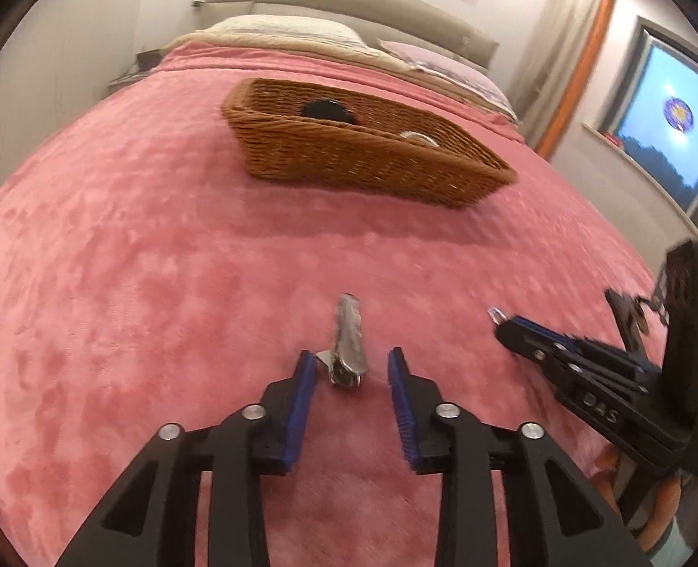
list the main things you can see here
bed, basket, pillows, small silver object, black grippers, curtain, window
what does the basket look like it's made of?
woven brown wicker
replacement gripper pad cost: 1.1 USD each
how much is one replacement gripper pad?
One replacement gripper pad costs 1.1 USD.
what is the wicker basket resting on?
the pink cover on the bed
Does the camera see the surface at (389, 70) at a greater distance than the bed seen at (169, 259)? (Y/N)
Y
